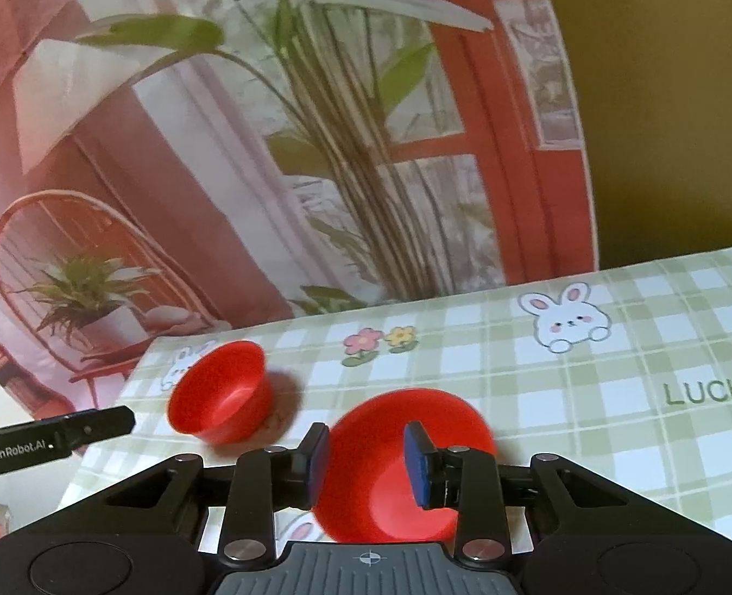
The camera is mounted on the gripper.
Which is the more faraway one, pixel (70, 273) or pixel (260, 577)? pixel (70, 273)
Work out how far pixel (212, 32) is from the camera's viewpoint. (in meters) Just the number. 0.313
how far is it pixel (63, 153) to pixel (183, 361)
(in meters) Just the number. 0.342
